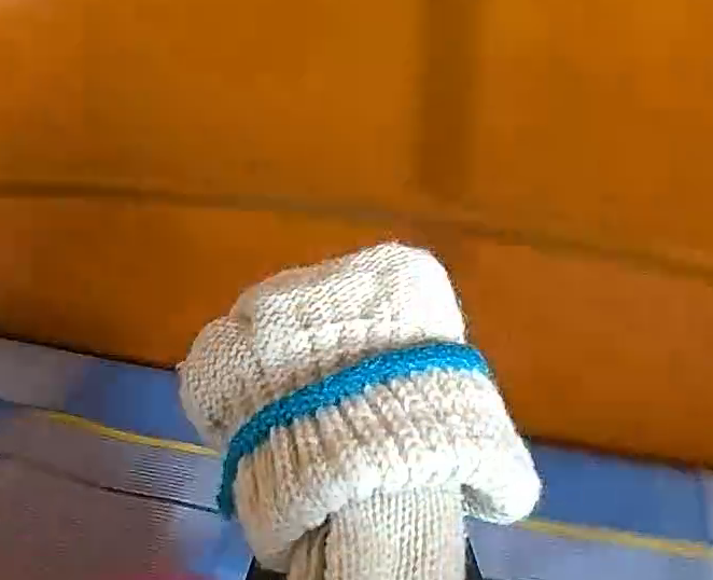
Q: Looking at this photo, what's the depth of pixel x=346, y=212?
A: approx. 41.1 centimetres
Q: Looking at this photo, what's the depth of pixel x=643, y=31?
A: approx. 30.1 centimetres
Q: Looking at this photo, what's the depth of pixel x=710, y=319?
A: approx. 38.1 centimetres
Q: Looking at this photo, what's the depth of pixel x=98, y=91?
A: approx. 40.0 centimetres
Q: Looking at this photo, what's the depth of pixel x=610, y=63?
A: approx. 31.6 centimetres
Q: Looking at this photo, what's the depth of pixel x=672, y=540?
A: approx. 37.9 centimetres
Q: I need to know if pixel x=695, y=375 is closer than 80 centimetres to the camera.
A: yes
